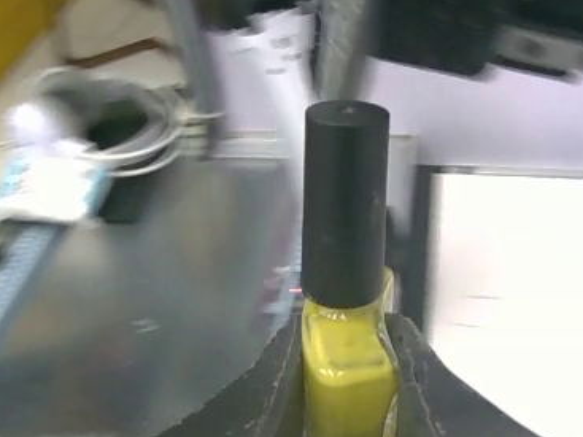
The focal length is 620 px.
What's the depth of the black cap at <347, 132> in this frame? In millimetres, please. 99 millimetres.
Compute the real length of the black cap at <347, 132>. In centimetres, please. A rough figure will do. 4 centimetres.
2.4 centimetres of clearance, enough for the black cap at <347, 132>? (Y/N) Y.
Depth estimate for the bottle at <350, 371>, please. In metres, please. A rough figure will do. 0.11 metres.
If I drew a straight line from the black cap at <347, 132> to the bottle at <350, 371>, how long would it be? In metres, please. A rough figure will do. 0.04 metres.
